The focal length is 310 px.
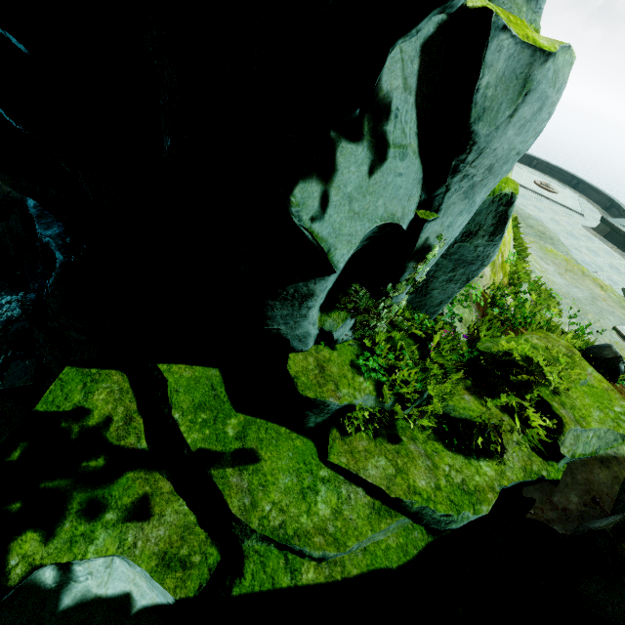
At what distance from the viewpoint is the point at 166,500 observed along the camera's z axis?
4.30m

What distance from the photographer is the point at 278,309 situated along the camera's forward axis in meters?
4.16

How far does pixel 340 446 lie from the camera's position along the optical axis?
4.87 m

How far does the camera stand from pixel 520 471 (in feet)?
17.3

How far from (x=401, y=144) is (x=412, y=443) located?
4445mm

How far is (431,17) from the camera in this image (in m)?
2.81

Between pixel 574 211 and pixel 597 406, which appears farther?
pixel 574 211

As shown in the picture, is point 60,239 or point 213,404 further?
point 60,239

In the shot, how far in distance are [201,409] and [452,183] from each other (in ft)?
15.6

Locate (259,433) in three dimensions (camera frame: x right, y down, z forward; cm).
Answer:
(-83, 187, 485)

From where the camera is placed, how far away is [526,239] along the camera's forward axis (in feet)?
46.5

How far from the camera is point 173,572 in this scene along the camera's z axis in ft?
12.6

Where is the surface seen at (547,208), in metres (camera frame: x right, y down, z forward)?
(15.59, -6.91, 20.75)

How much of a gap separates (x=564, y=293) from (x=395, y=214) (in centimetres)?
1123

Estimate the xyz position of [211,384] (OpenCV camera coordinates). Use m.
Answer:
(-1.68, 1.19, 5.18)

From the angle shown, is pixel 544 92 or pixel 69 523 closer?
pixel 544 92

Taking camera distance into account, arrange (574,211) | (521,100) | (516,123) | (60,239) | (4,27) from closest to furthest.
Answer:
(4,27) → (521,100) → (516,123) → (60,239) → (574,211)

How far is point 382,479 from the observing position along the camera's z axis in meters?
4.68

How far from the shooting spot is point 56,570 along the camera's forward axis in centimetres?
350

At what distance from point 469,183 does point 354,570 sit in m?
5.24

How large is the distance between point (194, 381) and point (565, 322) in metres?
11.0

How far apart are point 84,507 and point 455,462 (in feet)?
17.6

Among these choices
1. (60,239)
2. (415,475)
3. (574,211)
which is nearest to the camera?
(415,475)
